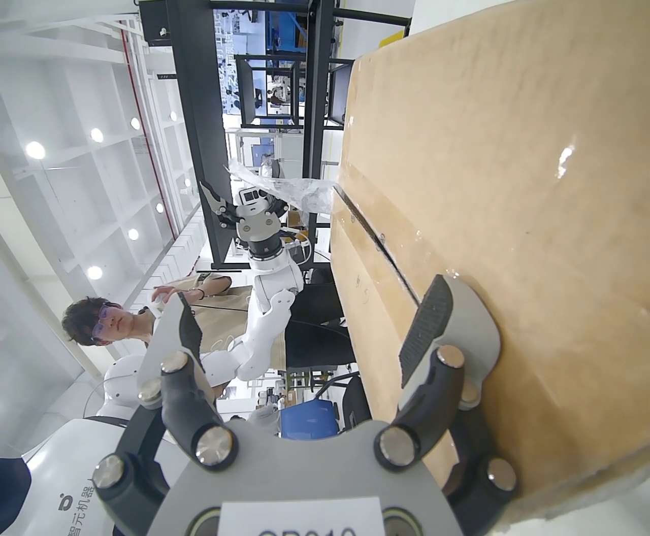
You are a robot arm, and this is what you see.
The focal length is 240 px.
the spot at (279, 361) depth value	0.842 m.
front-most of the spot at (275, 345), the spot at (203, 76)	The spot at (203, 76).
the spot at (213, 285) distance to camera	0.964 m.
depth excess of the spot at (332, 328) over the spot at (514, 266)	0.892 m.
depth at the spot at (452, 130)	0.098 m.
